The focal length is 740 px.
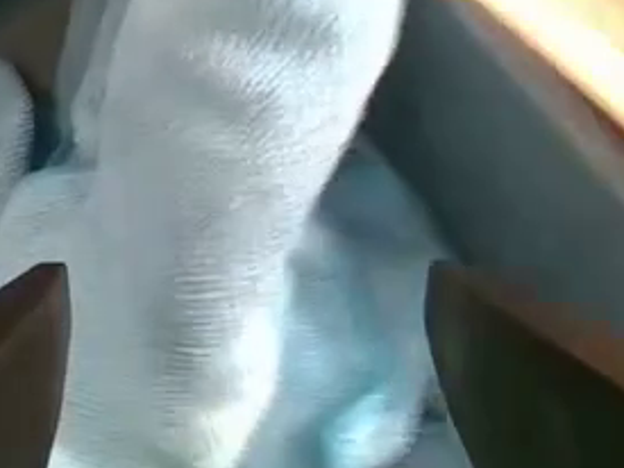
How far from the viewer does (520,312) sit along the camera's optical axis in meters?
0.091

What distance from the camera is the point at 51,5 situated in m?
0.246

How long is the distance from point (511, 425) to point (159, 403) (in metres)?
0.074

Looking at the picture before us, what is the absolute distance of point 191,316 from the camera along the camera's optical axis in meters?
0.135

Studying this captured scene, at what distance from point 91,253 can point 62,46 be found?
121 mm

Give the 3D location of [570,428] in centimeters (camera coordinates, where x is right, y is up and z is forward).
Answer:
(2.5, -1.9, 8.0)

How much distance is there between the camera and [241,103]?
0.117 metres

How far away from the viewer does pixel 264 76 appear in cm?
11.7

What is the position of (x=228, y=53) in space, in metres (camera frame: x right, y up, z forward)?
(-0.014, 0.029, 0.116)

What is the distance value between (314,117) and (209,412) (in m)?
0.060

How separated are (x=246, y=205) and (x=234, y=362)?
0.104 feet

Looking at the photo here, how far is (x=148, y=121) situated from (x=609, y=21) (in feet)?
0.744

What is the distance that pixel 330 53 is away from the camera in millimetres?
117

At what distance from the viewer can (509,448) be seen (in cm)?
9.1

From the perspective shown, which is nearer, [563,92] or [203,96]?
[203,96]

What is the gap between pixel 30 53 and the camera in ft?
0.802

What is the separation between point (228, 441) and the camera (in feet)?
0.477

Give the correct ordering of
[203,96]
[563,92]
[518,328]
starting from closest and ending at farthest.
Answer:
[518,328] → [203,96] → [563,92]

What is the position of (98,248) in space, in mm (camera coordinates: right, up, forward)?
(-44, -3, 149)

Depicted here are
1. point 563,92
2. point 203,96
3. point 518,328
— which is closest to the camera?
point 518,328

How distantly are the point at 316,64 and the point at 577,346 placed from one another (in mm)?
58

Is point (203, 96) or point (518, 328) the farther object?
point (203, 96)
